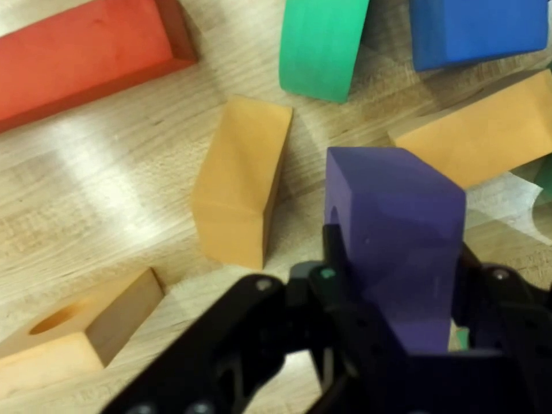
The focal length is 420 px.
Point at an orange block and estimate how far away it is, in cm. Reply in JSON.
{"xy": [486, 129], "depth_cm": 20.2}
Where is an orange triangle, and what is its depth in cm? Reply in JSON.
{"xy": [238, 184], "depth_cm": 21.8}
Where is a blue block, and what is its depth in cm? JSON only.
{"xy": [477, 29], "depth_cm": 15.9}
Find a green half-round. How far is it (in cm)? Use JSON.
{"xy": [322, 49], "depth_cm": 20.5}
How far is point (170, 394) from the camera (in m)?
0.08
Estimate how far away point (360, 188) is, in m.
0.14
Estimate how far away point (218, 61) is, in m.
0.24
